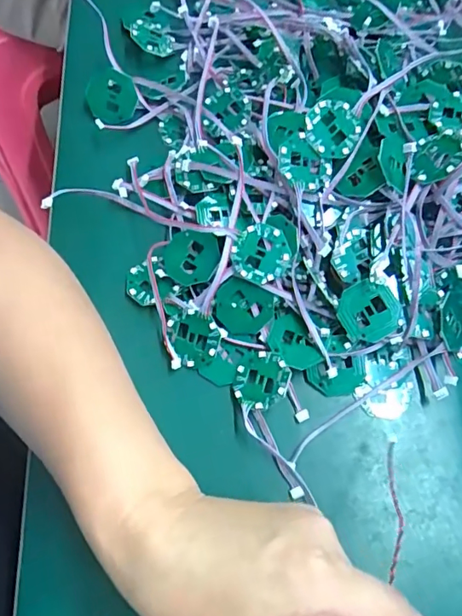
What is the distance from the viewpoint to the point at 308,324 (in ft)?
0.940

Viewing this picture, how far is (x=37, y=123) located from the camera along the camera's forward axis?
79.1cm

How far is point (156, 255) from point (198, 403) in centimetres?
9.7

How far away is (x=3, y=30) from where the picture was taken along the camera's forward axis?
64.4 centimetres

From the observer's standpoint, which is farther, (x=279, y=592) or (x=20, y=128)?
(x=20, y=128)

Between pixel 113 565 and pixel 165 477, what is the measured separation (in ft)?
0.128

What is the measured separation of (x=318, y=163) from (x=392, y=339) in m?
0.114

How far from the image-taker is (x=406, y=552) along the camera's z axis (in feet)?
0.865

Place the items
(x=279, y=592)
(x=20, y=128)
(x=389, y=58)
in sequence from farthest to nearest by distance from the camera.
1. (x=20, y=128)
2. (x=389, y=58)
3. (x=279, y=592)

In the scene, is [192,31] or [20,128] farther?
[20,128]

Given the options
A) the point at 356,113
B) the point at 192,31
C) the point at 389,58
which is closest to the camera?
the point at 356,113

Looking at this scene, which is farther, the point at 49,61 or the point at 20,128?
the point at 20,128

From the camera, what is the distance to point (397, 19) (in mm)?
364

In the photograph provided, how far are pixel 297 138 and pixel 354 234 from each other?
0.067 m

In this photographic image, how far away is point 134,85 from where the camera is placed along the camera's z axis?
1.157 ft

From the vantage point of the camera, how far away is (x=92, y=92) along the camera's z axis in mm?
354

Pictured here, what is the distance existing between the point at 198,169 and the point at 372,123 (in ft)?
0.371

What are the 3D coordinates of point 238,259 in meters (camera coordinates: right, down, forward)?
(0.004, -0.029, 0.291)

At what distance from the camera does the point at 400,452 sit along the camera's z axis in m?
0.280

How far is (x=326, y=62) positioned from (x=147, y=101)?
13.0cm

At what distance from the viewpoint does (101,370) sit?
0.242 metres

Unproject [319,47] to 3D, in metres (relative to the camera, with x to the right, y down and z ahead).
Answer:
(0.062, -0.184, 0.345)

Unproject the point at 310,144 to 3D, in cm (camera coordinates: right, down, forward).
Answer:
(4.8, -9.8, 29.3)
